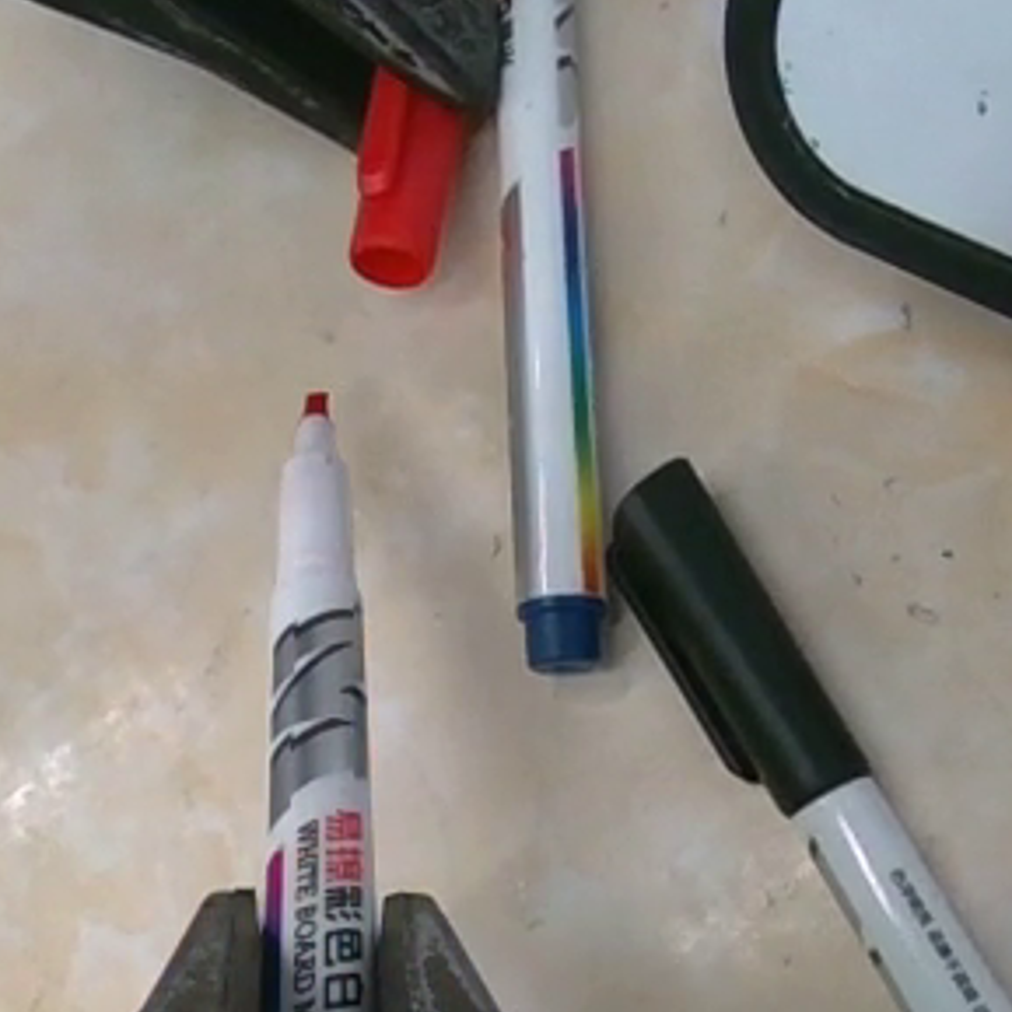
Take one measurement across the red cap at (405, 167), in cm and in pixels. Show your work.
Physical size ≈ 2.4 cm
Edge pixels: (375, 281), (425, 95)
Size in pixels = √((425 - 375)² + (281 - 95)²) = 193 px
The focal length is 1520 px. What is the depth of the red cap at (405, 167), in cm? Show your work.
Depth = focal length · physical size / size in pixels = 1520 · 2.4 / 193 = 18.9 cm
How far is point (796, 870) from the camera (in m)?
0.172
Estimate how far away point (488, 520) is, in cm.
19.1
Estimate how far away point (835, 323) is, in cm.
17.9
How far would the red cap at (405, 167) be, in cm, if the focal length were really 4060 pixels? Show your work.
Depth = focal length · physical size / size in pixels = 4060 · 2.4 / 193 = 50.5 cm
